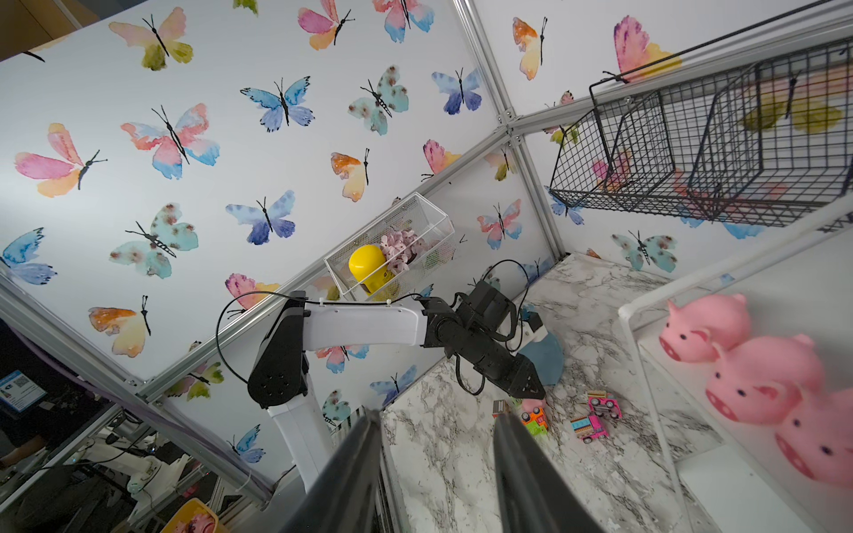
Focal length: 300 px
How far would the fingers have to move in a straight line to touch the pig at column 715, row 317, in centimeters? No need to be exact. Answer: 19 cm
